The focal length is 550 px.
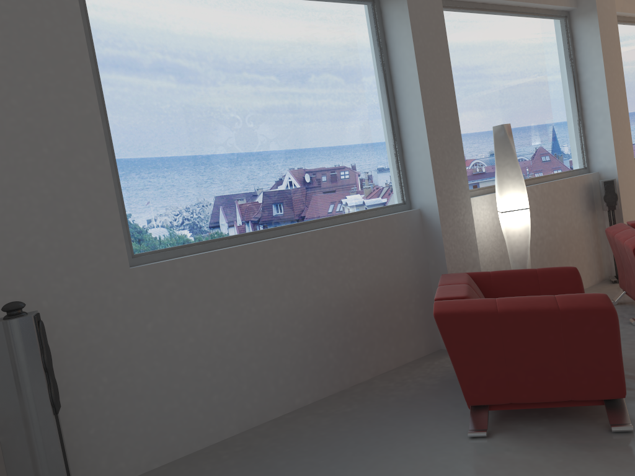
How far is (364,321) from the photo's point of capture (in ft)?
13.8

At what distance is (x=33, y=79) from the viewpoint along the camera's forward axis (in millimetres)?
2979

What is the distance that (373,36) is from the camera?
14.8ft

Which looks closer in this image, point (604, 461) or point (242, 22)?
point (604, 461)

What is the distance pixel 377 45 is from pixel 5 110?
284 cm

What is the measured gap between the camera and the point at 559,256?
222 inches

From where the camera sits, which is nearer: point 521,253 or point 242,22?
point 242,22

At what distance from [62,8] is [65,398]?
85.2 inches

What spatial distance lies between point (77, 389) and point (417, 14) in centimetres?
360

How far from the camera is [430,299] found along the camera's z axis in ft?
15.1

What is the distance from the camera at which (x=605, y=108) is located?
19.5ft

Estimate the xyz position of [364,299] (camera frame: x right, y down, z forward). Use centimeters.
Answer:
(36, 47, 420)

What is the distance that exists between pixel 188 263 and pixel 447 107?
2471 millimetres

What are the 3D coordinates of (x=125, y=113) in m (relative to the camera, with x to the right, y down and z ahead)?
(-1.18, -0.76, 3.37)

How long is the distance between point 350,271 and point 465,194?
1.25 meters

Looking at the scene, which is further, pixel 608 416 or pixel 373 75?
pixel 373 75

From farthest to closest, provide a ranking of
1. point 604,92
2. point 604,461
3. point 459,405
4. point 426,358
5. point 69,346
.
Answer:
point 604,92 > point 426,358 > point 459,405 > point 69,346 > point 604,461

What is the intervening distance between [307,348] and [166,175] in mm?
1532

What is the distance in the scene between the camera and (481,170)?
5.20 m

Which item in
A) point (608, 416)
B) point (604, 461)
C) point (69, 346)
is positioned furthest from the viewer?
point (69, 346)

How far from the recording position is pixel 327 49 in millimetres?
4244

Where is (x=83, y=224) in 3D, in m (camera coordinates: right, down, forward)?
(-1.32, -0.08, 3.10)

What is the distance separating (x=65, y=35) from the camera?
10.1 ft
